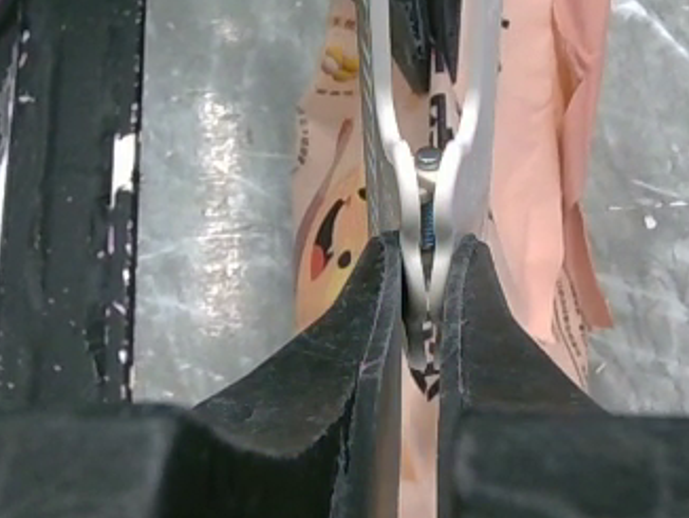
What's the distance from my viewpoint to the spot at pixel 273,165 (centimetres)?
about 42.6 centimetres
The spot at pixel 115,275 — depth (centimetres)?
about 42.1 centimetres
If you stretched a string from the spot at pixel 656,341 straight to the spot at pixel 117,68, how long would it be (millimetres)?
about 306 millimetres
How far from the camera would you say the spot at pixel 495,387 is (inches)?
about 3.3 inches
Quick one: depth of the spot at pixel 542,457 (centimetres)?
about 3.3 centimetres
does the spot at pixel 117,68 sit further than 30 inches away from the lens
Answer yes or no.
no
